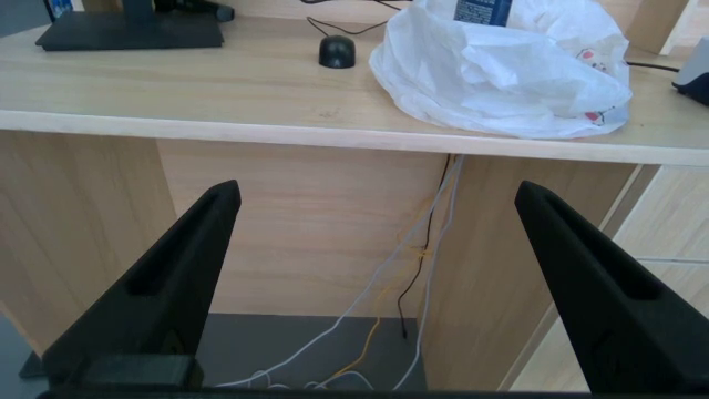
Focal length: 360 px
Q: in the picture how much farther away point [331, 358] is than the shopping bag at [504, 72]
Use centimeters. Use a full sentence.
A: Point [331, 358] sits deeper in the scene than the shopping bag at [504, 72], by 84.3cm.
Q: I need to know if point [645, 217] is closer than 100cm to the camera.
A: Yes.
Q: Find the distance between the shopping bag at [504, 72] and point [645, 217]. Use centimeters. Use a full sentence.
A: The straight-line distance between the shopping bag at [504, 72] and point [645, 217] is 28.6cm.
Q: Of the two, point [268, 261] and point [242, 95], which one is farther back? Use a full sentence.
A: Of point [268, 261] and point [242, 95], the one sitting further away is point [268, 261].
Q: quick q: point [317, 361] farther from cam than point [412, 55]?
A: Yes.
